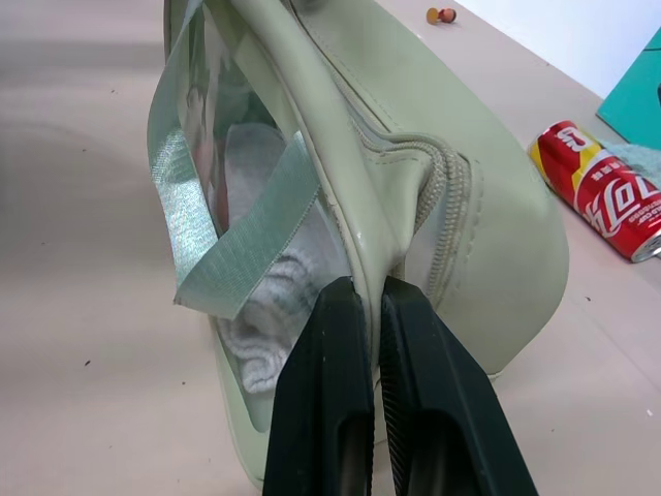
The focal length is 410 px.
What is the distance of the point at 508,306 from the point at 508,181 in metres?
0.03

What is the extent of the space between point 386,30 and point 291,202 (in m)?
0.08

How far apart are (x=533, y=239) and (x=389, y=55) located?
83 millimetres

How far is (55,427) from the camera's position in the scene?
0.18m

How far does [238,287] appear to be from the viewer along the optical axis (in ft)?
0.46

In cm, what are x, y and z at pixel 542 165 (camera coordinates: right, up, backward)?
(21.2, 8.0, -39.2)

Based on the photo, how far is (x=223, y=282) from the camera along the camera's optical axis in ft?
0.46

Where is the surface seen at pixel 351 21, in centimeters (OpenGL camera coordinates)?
(1.0, 8.4, -15.0)

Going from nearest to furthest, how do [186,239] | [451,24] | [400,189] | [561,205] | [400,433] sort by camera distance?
[400,433] < [400,189] < [186,239] < [561,205] < [451,24]

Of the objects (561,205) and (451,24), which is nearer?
(561,205)

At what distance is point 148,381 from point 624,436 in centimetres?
26.8

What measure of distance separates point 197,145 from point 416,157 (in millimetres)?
132

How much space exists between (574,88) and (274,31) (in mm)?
663

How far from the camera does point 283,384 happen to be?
2.63 inches

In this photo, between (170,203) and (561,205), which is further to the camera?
(561,205)

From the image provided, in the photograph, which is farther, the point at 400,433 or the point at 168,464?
the point at 168,464

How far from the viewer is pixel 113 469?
17.7 centimetres

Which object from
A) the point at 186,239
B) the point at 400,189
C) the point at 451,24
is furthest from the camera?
the point at 451,24

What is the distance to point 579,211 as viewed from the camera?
0.37 m

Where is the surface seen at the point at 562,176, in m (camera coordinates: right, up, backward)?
(0.220, 0.067, -0.373)

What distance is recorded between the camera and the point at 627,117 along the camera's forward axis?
513 mm

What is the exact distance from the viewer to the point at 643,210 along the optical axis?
322mm

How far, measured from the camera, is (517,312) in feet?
0.38
